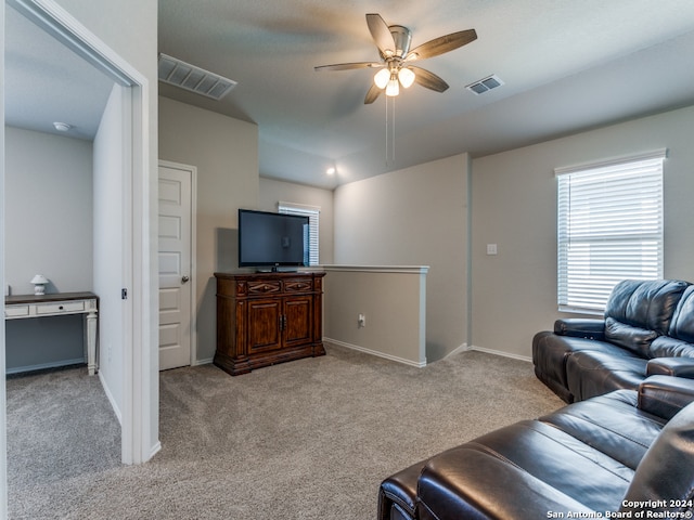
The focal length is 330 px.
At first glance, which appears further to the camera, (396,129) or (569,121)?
(396,129)

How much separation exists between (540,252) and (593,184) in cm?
85

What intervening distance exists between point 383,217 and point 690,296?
3548 mm

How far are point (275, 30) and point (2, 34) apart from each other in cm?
169

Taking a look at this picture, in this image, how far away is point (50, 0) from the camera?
4.31 feet

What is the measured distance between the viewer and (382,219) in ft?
17.3

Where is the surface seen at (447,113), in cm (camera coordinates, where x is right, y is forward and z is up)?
(112, 370, 164)

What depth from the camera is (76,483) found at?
5.44 feet

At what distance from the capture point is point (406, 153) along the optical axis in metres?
4.60

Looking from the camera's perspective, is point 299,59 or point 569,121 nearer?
point 299,59

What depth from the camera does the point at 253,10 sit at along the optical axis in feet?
7.09

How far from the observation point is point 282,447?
1973 mm

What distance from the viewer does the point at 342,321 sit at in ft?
14.6

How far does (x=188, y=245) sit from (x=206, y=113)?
145 centimetres

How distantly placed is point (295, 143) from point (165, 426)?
3.65 m

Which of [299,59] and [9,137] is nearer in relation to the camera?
[299,59]

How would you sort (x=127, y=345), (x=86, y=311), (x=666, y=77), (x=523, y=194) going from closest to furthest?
(x=127, y=345) → (x=666, y=77) → (x=86, y=311) → (x=523, y=194)

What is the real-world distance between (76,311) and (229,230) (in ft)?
5.28

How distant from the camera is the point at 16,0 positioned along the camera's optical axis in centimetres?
121

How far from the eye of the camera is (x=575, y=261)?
11.6ft

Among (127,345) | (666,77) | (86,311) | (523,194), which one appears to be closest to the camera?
(127,345)

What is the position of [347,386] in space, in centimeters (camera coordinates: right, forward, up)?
(0, 297, -113)

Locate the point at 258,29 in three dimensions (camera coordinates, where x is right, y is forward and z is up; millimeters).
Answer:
(-624, 2346, 1628)
